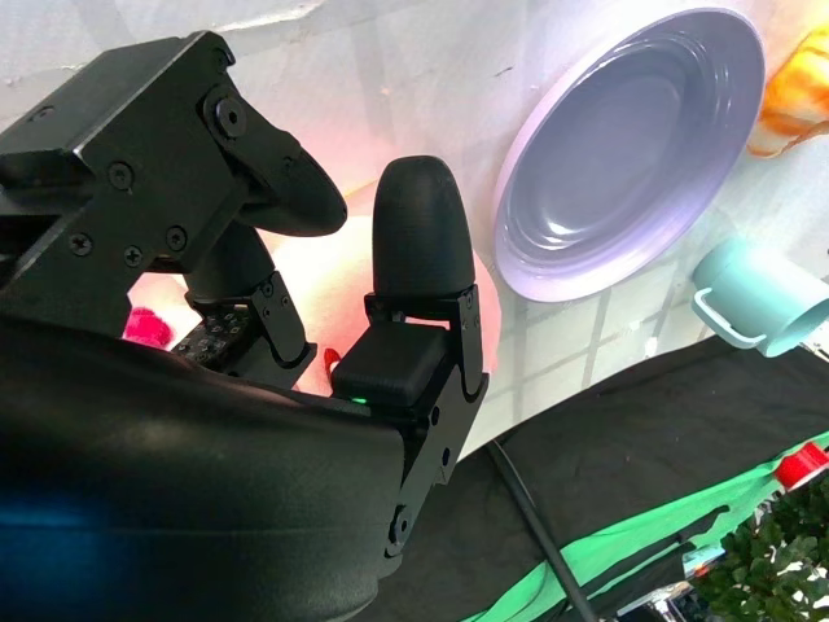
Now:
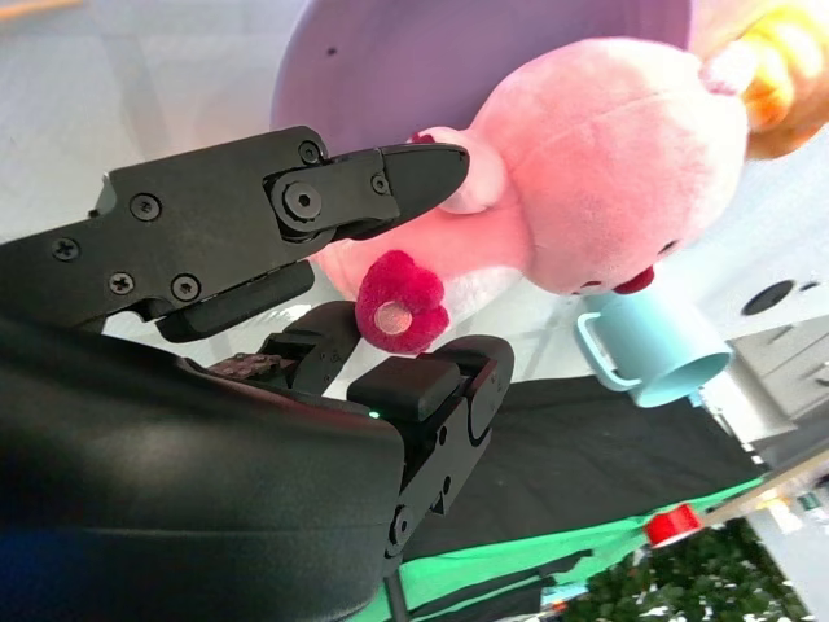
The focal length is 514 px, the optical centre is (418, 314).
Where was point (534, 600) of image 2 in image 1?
[675, 569]
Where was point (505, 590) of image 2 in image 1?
[649, 562]
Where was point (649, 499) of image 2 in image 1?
[773, 444]
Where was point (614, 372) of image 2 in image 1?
[738, 333]
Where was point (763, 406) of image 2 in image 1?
out of view
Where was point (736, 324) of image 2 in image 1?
[825, 267]
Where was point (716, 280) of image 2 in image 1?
[800, 233]
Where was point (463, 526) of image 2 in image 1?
[606, 504]
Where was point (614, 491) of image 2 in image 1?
[737, 444]
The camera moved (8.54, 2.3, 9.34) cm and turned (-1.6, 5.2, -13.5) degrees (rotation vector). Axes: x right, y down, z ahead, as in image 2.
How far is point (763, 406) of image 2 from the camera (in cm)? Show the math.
Match in image 1: out of view, so can't triangulate
Estimated depth: about 125.2 cm
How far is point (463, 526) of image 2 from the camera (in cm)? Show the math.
Match in image 1: (606, 504)
Lens distortion: small
With the camera's turn undone = (606, 504) rotated by (1.6, -5.2, 13.5) degrees = (508, 515)
Disparity in x = 508 - 463 = 45 px
Pixels from centre = 508 - 418 = 90 px
Depth = (focal length * move right - pixels from centre * move ahead) / disparity = (514 * 8.54 - 90 * 9.34) / 45 = (4389.56 - 840.6) / 45 = 3548.96 / 45 = 78.9 cm
